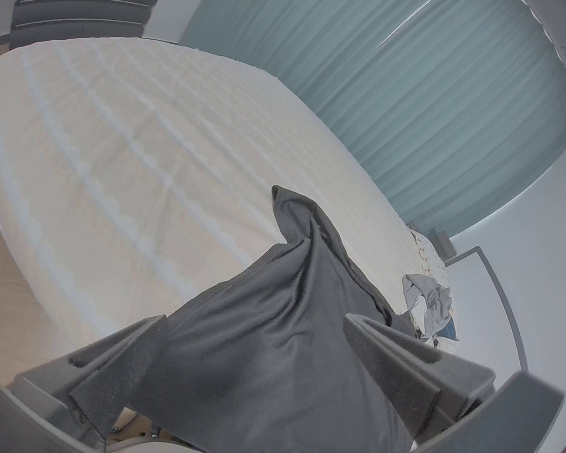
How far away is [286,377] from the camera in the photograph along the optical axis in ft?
0.59

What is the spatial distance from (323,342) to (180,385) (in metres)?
0.19

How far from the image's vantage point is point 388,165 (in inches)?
58.22

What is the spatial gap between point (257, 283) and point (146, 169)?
0.623ft

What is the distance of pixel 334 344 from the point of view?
0.26 m

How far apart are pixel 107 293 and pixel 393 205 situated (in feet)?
6.27

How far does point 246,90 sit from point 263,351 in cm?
70.4

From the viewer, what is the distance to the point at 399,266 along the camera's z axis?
701 millimetres

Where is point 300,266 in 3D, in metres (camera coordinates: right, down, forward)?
(0.027, 0.058, 0.277)

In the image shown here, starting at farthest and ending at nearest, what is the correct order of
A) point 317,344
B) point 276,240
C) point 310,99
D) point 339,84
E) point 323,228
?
1. point 310,99
2. point 339,84
3. point 323,228
4. point 276,240
5. point 317,344

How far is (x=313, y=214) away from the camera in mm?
365

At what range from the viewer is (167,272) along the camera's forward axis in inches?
6.22

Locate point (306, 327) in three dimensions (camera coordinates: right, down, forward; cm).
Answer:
(3.4, 12.9, 23.3)

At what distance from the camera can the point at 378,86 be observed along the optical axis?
1.19 m

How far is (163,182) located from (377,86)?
65.39 inches

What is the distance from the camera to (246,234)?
0.823 ft

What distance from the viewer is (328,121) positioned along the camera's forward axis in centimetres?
146.3

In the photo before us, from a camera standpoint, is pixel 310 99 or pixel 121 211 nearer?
pixel 121 211

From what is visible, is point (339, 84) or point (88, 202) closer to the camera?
point (88, 202)

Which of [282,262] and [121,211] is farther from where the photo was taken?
[282,262]

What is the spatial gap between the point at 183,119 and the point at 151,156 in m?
0.12

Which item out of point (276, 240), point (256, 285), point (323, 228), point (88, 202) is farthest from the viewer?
point (323, 228)

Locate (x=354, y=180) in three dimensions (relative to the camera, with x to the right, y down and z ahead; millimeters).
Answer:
(327, -205, 846)
